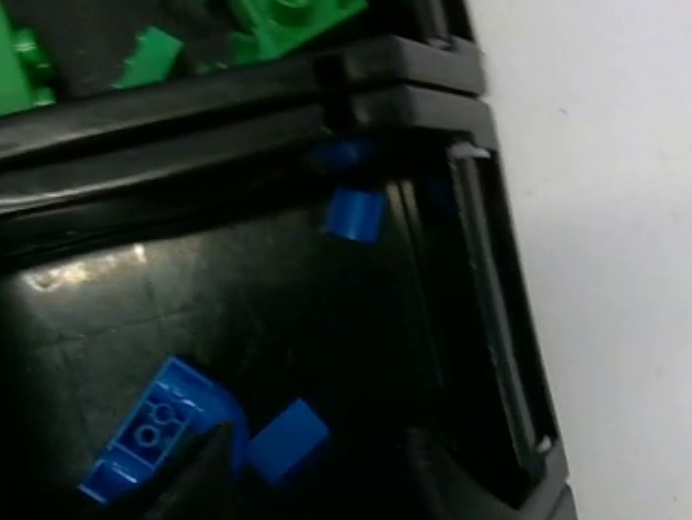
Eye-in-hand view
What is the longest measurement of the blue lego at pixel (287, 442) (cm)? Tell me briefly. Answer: Estimated 3cm.
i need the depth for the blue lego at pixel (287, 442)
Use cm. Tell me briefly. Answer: I'd estimate 23cm.
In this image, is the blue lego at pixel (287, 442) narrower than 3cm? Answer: yes
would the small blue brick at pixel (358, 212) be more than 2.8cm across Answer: no
